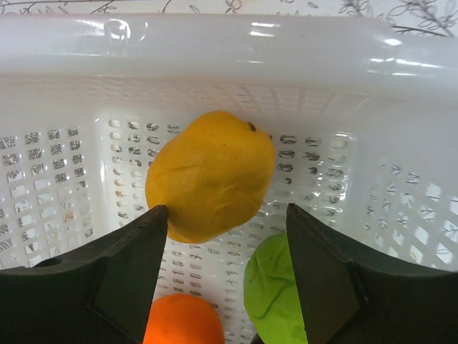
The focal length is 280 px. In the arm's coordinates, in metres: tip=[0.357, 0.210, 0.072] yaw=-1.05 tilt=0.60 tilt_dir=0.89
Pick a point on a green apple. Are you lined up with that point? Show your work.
Green apple: at (275, 294)
Where the gripper would land if lowered vertically: (226, 211)
Error right in the picture ≈ 0.029 m
Error up in the picture ≈ -0.044 m
Picture right, in the arm's axes = (cos(yaw), sin(yaw)) = (cos(-1.05), sin(-1.05)) = (0.498, -0.867)
Picture up, in the arm's axes = (-sin(yaw), cos(yaw)) = (0.867, 0.498)
Move = error right × picture right + error up × picture up = 0.029 × (0.498, -0.867) + (-0.044) × (0.867, 0.498) = (-0.024, -0.047) m
Goal = tip + move = (0.357, 0.210) + (-0.024, -0.047) = (0.333, 0.163) m
Distance to move = √((-0.024)² + (-0.047)²) = 0.053 m
Lined up (within 0.02 m)? 0.053 ≥ 0.02, so no
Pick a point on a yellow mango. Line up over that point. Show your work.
Yellow mango: at (211, 175)
Where the gripper would land if lowered vertically: (226, 211)
Error right in the picture ≈ -0.005 m
Error up in the picture ≈ 0.021 m
Picture right, in the arm's axes = (cos(yaw), sin(yaw)) = (cos(-1.05), sin(-1.05)) = (0.498, -0.867)
Picture up, in the arm's axes = (-sin(yaw), cos(yaw)) = (0.867, 0.498)
Move = error right × picture right + error up × picture up = -0.005 × (0.498, -0.867) + 0.021 × (0.867, 0.498) = (0.016, 0.015) m
Goal = tip + move = (0.357, 0.210) + (0.016, 0.015) = (0.373, 0.225) m
Distance to move = √(0.016² + 0.015²) = 0.022 m
Lined up before the move (within 0.02 m)? 0.022 ≥ 0.02, so no
